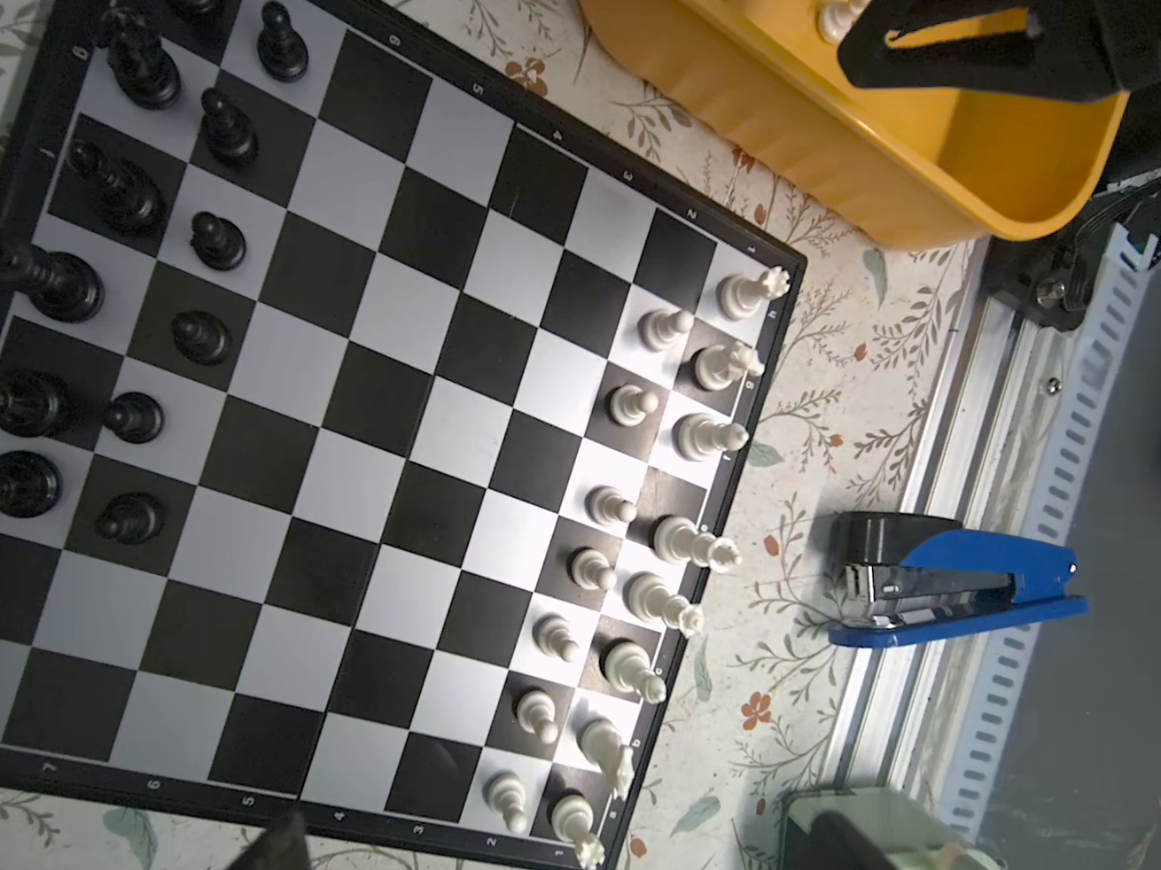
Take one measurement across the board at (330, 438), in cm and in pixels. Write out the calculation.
Physical size: about 28.0 cm
Endpoints: (210, 817), (454, 47)
Size in the image = sqrt((454 - 210)^2 + (817 - 47)^2) = 808 px
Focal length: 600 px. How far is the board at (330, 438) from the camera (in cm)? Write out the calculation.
Depth = focal length * physical size / size in the image = 600 * 28.0 / 808 = 20.8 cm
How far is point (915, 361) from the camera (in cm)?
31.8
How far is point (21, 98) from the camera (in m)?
0.19
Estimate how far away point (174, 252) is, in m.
0.20
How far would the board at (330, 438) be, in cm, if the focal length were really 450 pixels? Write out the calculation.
Depth = focal length * physical size / size in the image = 450 * 28.0 / 808 = 15.6 cm
